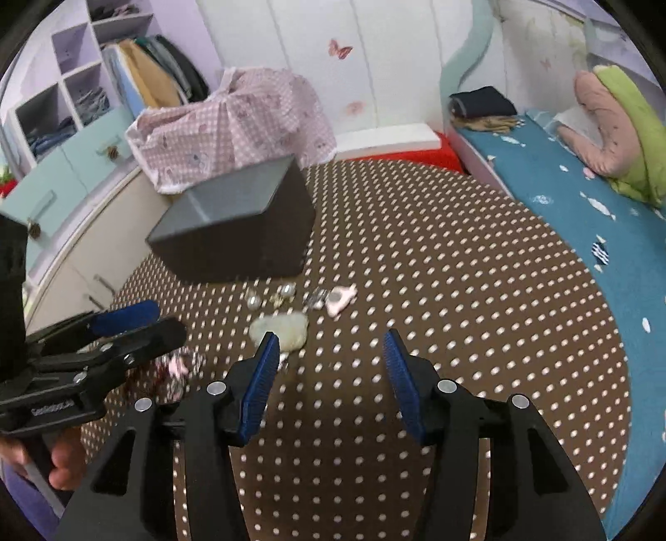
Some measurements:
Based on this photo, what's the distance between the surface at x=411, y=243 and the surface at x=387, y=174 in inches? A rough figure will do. approximately 5 in
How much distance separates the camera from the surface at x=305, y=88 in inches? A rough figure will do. approximately 39 in
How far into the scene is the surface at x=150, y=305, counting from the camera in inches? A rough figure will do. approximately 7 in
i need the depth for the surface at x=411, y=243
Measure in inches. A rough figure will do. approximately 8 in
